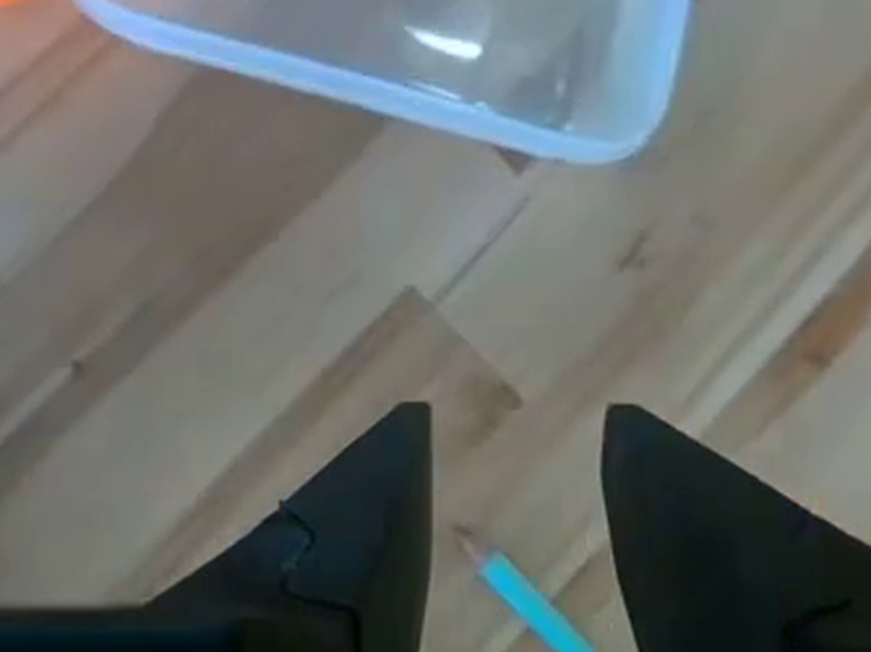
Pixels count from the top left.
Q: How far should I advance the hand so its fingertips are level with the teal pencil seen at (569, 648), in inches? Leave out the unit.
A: 3.4
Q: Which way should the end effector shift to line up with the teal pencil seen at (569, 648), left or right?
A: right
